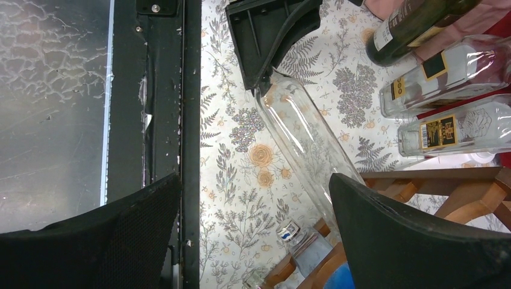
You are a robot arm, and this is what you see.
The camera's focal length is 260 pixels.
From the middle of the image, which direction, right or left, should a sideways sweep go so that it reaches the border having never met the bottle at column 421, row 17? Answer: left
Suppose the image is mirrored so that its top and bottom trade places. Is the pink garment at column 481, row 23 then on the right or left side? Answer: right
If the bottle at column 421, row 17 were slid right in the camera's view with the gripper held still, would the two get closer? Answer: no
